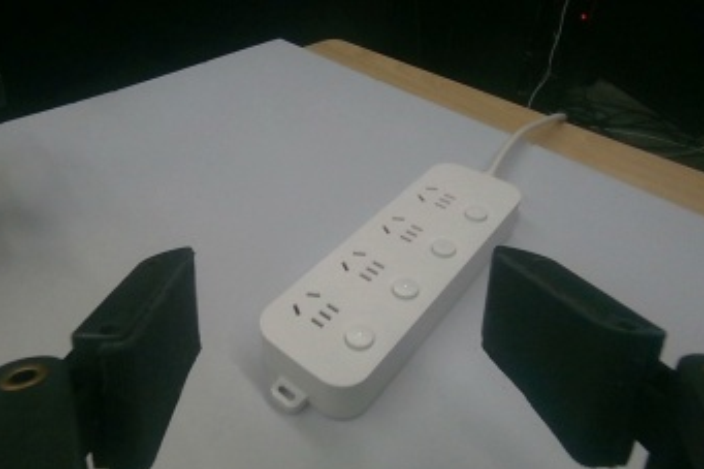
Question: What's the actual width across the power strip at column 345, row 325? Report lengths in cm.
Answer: 7.1 centimeters wide.

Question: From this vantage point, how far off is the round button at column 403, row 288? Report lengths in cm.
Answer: The camera is 24.6 centimeters from the round button at column 403, row 288.

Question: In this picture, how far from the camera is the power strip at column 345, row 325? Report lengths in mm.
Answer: The depth is 231 millimeters.

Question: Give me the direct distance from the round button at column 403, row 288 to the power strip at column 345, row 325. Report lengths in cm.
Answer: I'd say 4.1 centimeters.

